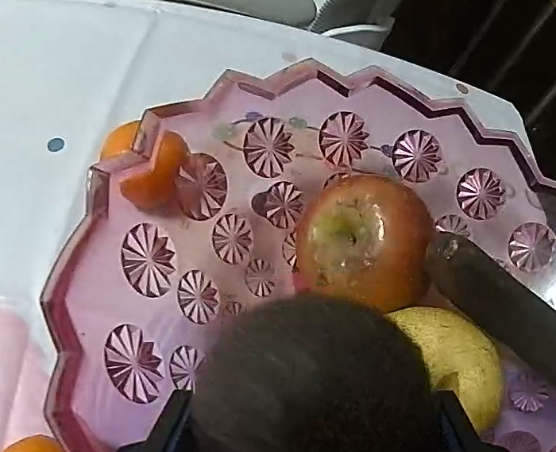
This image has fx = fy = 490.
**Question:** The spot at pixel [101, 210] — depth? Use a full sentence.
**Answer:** The camera is separated from the spot at pixel [101, 210] by 0.169m.

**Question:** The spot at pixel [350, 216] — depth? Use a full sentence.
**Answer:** The camera is separated from the spot at pixel [350, 216] by 0.208m.

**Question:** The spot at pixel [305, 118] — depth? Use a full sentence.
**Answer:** The camera is separated from the spot at pixel [305, 118] by 0.243m.

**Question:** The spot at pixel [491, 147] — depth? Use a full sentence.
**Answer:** The camera is separated from the spot at pixel [491, 147] by 0.256m.

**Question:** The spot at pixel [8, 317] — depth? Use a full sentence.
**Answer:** The camera is separated from the spot at pixel [8, 317] by 0.204m.

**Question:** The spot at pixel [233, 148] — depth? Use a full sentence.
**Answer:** The camera is separated from the spot at pixel [233, 148] by 0.226m.

